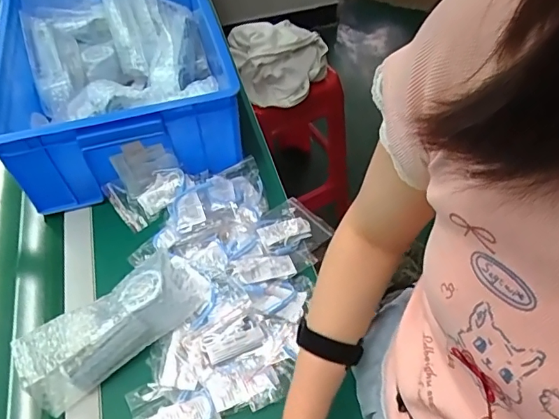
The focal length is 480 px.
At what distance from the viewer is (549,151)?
0.197 metres

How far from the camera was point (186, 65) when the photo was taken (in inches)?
33.58

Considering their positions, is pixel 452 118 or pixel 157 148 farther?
pixel 157 148

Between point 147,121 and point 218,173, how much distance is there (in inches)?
6.04

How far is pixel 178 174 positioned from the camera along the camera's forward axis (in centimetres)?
72.7

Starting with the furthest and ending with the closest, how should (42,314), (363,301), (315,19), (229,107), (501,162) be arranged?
(315,19)
(42,314)
(229,107)
(363,301)
(501,162)

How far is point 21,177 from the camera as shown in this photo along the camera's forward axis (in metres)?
0.677

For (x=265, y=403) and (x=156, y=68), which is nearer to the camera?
(x=265, y=403)

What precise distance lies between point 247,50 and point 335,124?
31.4 centimetres

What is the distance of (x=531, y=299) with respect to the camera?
0.770 feet

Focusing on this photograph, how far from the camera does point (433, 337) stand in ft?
1.181

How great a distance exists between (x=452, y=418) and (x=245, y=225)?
1.347 feet

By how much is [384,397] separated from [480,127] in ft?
1.025

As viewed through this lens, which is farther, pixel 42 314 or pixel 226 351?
pixel 42 314

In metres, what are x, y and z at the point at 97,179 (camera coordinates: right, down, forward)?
(-0.274, -0.045, 0.716)

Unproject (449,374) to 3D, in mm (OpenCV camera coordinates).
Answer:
(121, 117, 338)

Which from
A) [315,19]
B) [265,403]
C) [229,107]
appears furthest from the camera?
[315,19]

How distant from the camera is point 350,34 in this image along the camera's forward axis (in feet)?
7.351

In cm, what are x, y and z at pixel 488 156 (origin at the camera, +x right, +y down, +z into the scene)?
(9.1, -2.3, 20.8)

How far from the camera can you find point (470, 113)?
212 millimetres

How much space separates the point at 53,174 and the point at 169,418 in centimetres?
38.1

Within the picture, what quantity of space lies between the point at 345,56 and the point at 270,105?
1.185 m

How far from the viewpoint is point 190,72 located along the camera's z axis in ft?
2.820
